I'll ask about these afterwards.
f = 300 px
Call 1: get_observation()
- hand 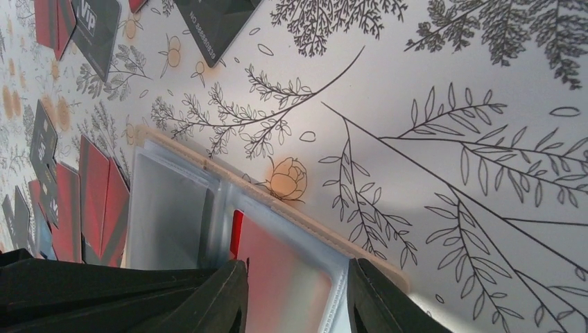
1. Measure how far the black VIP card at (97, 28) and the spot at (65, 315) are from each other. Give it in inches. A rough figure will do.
7
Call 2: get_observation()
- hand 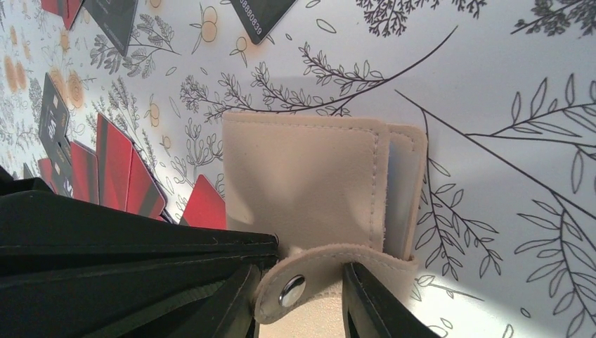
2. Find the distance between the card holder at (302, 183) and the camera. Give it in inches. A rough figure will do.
4
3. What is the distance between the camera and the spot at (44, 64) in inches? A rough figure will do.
11
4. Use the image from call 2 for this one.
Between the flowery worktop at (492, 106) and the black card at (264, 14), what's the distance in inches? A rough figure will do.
3
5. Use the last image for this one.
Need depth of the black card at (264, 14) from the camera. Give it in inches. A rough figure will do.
5
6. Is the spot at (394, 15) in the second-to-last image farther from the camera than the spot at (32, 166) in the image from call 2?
No.
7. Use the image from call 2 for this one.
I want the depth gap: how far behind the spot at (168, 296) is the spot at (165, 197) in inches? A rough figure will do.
4
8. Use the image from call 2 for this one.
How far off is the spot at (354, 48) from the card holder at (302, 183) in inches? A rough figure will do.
2
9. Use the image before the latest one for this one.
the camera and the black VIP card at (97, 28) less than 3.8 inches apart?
No.
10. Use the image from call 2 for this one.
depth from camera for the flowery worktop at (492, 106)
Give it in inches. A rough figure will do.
3
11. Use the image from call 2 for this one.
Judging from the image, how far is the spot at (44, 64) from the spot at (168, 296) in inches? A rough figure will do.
12
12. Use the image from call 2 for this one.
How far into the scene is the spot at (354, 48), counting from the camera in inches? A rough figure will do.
4
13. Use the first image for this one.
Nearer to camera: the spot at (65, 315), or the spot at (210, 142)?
spot at (65, 315)
